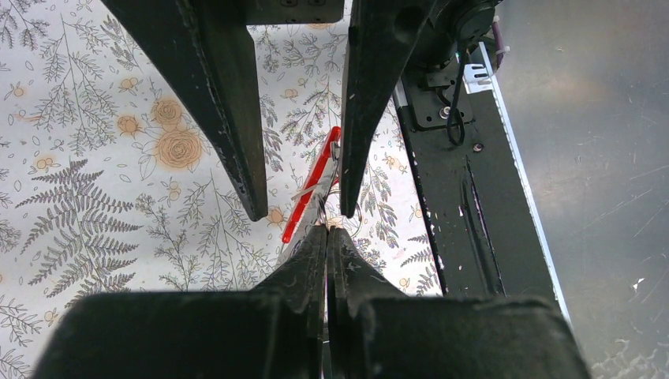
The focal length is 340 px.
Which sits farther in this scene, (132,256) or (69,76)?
(69,76)

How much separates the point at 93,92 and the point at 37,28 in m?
0.091

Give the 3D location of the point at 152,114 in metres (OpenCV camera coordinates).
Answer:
(-0.187, -0.081, 0.343)

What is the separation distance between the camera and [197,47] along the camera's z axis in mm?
84

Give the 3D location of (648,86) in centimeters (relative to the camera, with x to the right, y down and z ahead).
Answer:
(40.8, -13.9, 43.8)

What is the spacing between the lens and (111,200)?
321mm

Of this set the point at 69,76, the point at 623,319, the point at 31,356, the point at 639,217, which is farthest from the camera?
the point at 639,217

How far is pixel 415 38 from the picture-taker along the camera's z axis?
0.085 meters

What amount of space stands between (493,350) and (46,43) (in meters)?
0.471

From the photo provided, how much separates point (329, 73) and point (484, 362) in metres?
0.383

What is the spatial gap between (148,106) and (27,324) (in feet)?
0.726

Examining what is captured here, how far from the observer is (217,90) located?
0.094 metres

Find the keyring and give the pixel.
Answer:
(307,193)

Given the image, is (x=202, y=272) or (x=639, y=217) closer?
(x=202, y=272)

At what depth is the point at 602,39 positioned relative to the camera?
44.5 centimetres

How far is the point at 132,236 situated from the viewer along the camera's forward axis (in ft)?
1.039

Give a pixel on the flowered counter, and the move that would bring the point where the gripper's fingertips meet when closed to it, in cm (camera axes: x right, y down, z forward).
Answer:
(95, 158), offset (-23.2, -5.3, 17.7)

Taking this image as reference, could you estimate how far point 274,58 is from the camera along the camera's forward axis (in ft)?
1.232

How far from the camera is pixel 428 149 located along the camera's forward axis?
14.83 inches
